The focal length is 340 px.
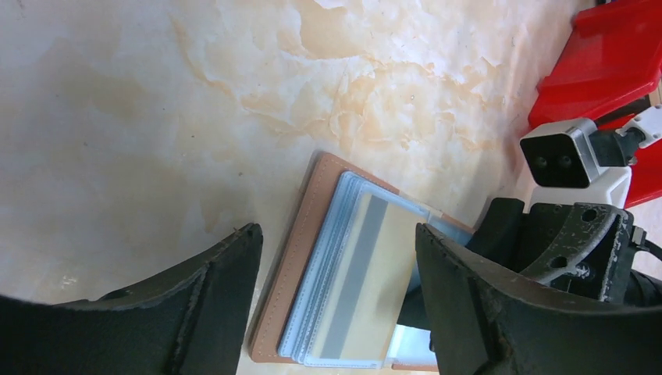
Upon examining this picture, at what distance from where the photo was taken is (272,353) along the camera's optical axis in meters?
0.163

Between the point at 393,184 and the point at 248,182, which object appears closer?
the point at 248,182

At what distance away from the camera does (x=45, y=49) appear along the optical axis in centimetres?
10.7

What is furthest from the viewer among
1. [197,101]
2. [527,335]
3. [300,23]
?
[300,23]

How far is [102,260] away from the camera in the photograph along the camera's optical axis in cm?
12.1

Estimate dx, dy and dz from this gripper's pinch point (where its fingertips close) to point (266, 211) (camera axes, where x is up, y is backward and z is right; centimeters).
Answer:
(0.8, -0.6, -3.2)

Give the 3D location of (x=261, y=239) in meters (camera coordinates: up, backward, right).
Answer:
(-0.023, -0.151, -0.033)

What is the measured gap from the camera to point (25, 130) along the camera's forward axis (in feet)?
0.347

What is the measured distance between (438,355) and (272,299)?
0.263 feet

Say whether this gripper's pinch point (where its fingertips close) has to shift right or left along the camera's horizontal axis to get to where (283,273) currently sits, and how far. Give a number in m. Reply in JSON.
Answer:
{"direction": "left", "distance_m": 0.026}

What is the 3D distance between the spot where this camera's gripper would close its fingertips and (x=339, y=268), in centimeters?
3.8

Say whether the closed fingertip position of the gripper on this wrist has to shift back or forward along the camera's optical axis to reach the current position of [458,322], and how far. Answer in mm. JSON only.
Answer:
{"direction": "back", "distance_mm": 54}

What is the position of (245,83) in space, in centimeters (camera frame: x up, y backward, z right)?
(4.5, -14.5, -3.9)

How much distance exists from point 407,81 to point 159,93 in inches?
5.29

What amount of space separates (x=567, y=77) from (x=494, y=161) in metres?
0.099

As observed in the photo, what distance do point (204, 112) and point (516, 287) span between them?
0.408ft

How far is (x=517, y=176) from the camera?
0.282 meters

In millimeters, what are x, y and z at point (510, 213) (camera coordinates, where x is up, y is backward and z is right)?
(-18, -233, 121)

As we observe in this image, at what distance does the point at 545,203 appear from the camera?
0.739 ft

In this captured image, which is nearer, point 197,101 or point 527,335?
point 527,335

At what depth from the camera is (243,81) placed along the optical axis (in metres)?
0.144

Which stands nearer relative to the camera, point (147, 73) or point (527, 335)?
point (527, 335)

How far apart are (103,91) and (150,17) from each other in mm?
32

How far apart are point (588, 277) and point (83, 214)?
0.789 ft

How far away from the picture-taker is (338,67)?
0.562 feet

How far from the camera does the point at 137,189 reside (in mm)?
125

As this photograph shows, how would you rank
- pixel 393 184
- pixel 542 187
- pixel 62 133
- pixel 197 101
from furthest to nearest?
pixel 542 187 → pixel 393 184 → pixel 197 101 → pixel 62 133
